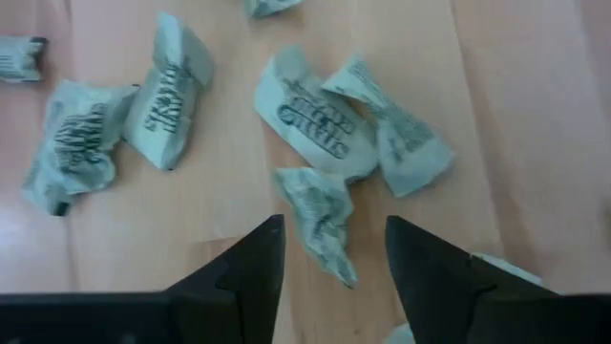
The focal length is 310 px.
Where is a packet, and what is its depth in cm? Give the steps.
Location: (158, 122)
Edge pixels: (149, 159), (189, 29)
Size in pixels = sqrt((189 - 149)^2 + (159 - 29)^2) = 136 px
Actual size: about 5.8 cm
Distance = focal length * actual size / size in pixels = 310 * 5.8 / 136 = 13.2 cm
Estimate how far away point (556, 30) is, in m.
0.121
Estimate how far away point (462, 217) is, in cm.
12.1
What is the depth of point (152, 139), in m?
0.134
